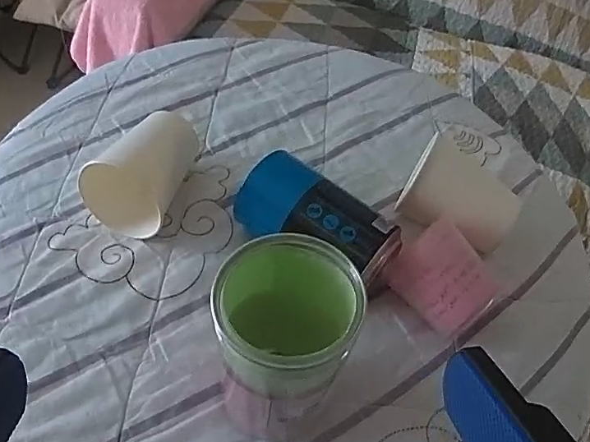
Operator: In the real world, how wide is the white paper cup at [130, 186] in cm?
Robot: Close to 6.1 cm.
Operator: How long would the white paper cup at [130, 186] be if I held it up to a ruler in cm?
Robot: 10.1 cm end to end.
Operator: Could you check which is nearer to the camera, the green cup at [285, 296] or the blue-black can?
Robot: The green cup is closer to the camera.
